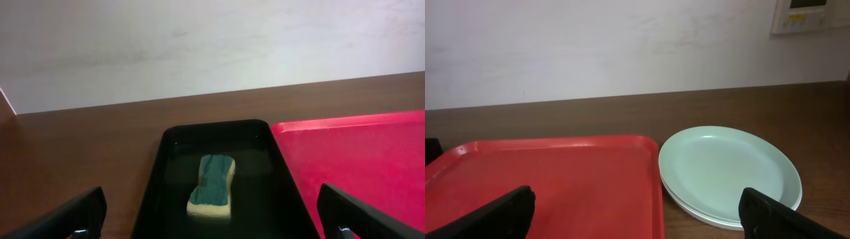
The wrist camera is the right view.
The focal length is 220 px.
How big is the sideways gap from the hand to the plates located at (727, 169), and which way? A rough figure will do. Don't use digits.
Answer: right fourteen centimetres
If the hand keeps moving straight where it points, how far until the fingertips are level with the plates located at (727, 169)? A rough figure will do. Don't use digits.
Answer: nineteen centimetres
